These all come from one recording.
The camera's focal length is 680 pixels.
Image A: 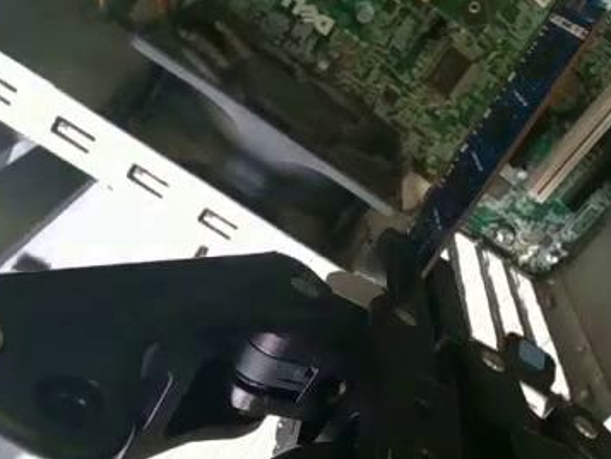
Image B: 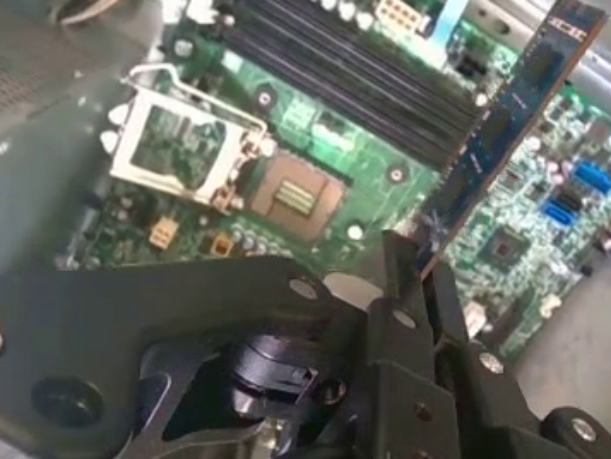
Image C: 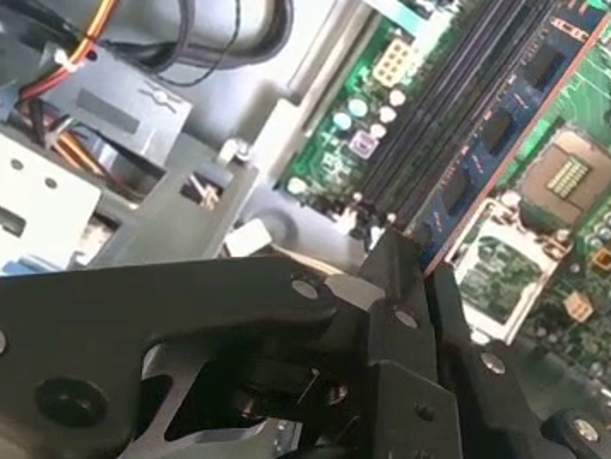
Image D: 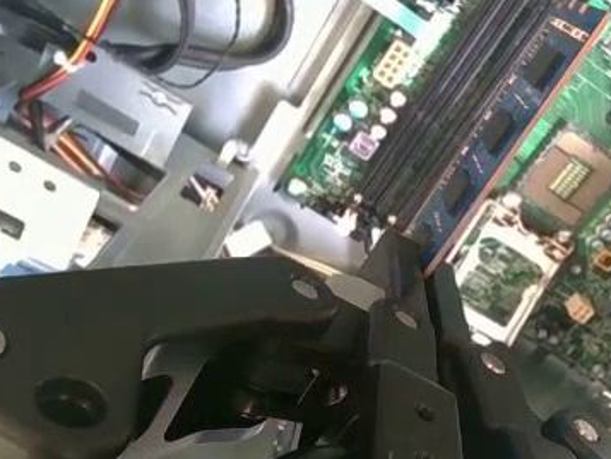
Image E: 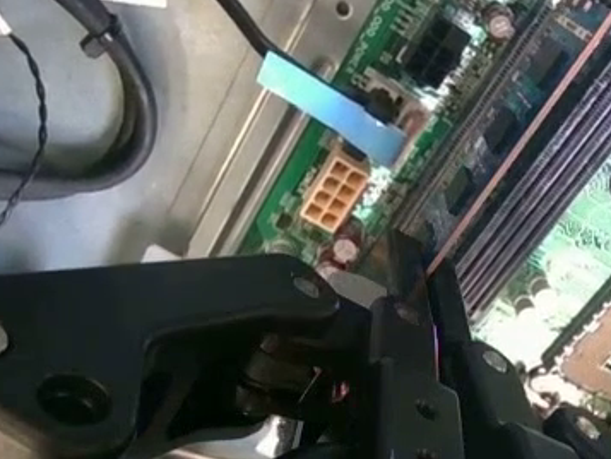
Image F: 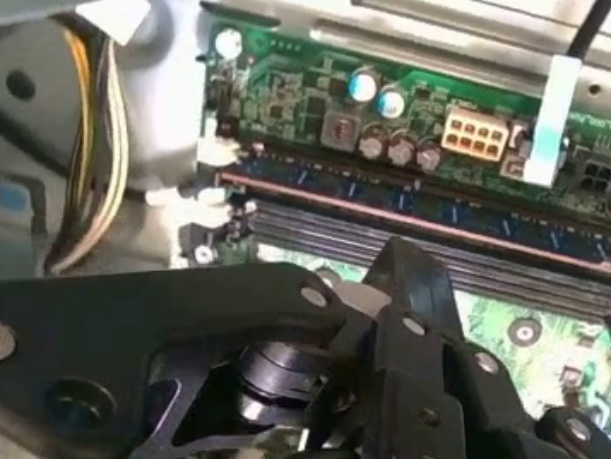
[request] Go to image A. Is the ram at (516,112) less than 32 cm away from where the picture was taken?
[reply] Yes
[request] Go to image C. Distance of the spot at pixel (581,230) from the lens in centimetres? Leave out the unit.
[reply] 33.9
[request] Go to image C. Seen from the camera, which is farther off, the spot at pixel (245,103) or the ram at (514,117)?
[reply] spot at pixel (245,103)
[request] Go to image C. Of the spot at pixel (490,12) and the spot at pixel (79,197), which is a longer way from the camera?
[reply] spot at pixel (490,12)
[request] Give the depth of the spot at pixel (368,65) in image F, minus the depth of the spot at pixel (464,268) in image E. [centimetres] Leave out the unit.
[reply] 3.1
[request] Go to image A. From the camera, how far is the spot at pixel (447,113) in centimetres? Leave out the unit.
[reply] 33.6
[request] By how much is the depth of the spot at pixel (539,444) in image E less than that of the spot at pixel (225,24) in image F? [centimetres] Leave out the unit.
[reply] 12.3
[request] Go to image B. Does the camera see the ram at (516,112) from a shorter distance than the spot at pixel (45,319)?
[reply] No
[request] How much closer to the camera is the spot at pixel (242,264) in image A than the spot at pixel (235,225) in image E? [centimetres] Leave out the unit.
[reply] 8.5
